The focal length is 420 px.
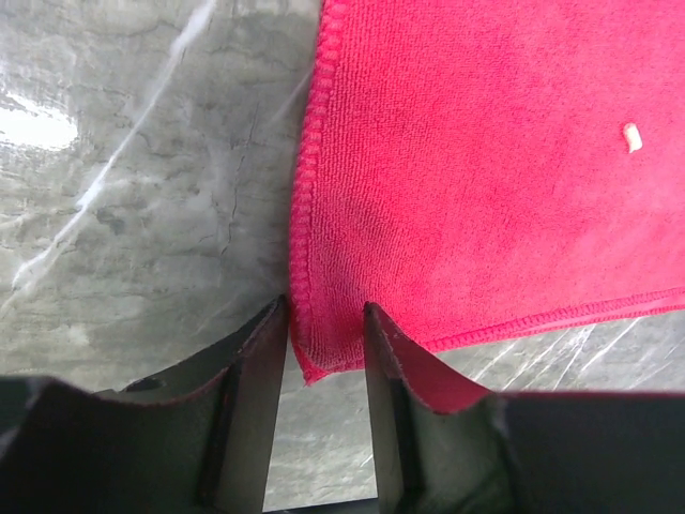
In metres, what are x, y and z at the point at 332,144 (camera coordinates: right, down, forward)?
(-0.003, -0.035, 0.127)

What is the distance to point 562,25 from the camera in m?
0.134

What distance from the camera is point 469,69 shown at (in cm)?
13.1

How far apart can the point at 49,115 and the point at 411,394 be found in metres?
0.106

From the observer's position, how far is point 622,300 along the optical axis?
229 mm

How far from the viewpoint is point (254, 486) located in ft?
0.324

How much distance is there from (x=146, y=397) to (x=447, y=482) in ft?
0.148

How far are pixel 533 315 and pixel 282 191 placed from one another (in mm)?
144

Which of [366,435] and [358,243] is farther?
[366,435]

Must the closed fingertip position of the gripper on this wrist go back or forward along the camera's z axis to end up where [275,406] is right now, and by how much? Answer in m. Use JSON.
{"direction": "back", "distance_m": 0.021}

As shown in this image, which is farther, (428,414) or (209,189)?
(209,189)

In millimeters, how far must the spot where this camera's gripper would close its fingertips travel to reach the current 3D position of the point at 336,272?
14

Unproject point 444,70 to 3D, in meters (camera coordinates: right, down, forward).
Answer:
(0.032, -0.059, 0.129)

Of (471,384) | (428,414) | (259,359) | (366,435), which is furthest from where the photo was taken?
(366,435)

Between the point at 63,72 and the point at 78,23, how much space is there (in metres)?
0.012

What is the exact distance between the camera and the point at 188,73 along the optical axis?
108 millimetres

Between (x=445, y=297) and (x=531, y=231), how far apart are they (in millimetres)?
45

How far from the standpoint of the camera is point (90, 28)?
0.315ft

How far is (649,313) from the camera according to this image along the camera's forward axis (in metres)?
0.251

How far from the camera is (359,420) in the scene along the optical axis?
205 millimetres

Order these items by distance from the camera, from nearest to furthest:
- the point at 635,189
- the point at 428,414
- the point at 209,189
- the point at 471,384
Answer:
the point at 428,414
the point at 471,384
the point at 209,189
the point at 635,189

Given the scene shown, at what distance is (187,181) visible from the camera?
121 mm

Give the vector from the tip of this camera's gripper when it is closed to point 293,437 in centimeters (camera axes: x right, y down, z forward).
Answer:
(-1.6, 6.5, 4.4)

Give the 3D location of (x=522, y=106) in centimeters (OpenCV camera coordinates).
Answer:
(6.3, -5.3, 14.4)

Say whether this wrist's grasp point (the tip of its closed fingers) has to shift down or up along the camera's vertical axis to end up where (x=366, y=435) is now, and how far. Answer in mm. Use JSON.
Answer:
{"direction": "down", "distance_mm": 72}

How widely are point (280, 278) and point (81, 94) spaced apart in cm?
7.9
